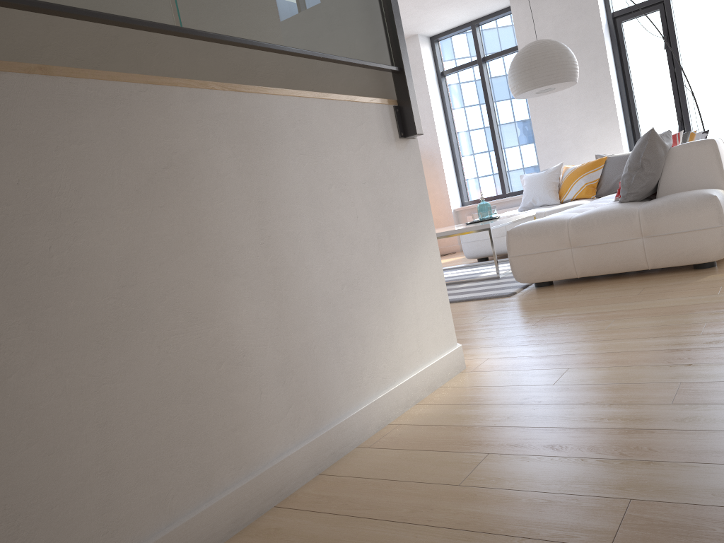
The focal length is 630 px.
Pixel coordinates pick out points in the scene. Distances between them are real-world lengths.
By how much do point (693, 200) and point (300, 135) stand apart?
259 centimetres

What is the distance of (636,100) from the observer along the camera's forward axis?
755cm

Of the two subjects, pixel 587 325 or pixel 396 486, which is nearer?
pixel 396 486

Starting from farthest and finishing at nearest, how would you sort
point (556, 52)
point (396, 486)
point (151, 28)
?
point (556, 52)
point (396, 486)
point (151, 28)

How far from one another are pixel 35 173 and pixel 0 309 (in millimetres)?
262

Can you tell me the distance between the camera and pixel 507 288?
4238 mm

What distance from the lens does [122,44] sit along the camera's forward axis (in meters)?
2.19

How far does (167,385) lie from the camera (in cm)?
134

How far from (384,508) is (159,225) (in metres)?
0.80

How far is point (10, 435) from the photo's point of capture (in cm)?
107

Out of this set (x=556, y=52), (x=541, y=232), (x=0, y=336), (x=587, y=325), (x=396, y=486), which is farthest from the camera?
(x=556, y=52)

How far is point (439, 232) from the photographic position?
16.8ft

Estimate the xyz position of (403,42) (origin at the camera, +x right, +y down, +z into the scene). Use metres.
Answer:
(0.15, -0.83, 2.28)

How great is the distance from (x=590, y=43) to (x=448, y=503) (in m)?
7.15

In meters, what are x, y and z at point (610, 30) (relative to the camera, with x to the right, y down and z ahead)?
(2.96, -2.87, 7.46)

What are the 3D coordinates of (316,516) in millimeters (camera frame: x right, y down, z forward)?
(-104, 560, 1433)

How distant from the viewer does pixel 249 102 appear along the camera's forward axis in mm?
1664

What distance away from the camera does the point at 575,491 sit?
130cm

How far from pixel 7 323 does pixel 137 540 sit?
0.50 metres

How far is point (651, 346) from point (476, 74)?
7.03 m

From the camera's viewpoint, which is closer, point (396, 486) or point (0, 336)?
point (0, 336)

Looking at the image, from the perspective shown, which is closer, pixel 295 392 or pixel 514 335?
pixel 295 392

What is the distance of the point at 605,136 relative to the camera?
24.2 feet
